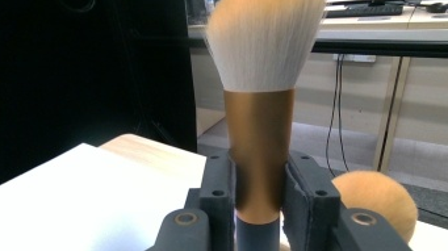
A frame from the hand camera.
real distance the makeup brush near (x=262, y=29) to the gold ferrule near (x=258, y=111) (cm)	2.0
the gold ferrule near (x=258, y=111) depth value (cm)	7.4
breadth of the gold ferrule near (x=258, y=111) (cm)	1.6
